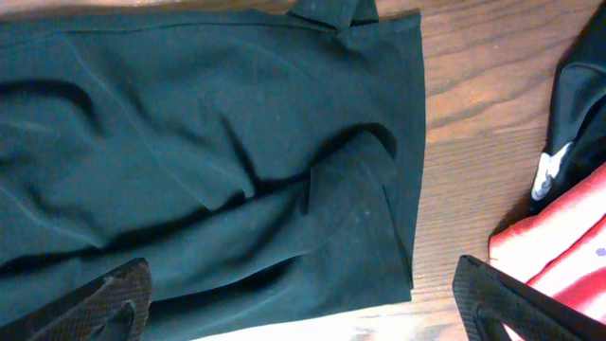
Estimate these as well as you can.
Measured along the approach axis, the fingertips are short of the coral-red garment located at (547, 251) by 4.8 inches.
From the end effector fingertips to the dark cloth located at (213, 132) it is 5.8 inches.
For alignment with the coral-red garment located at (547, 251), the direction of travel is right.
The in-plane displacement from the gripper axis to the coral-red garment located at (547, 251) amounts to 7.7 inches to the right and 3.5 inches down.
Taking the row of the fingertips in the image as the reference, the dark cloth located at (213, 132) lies above it.
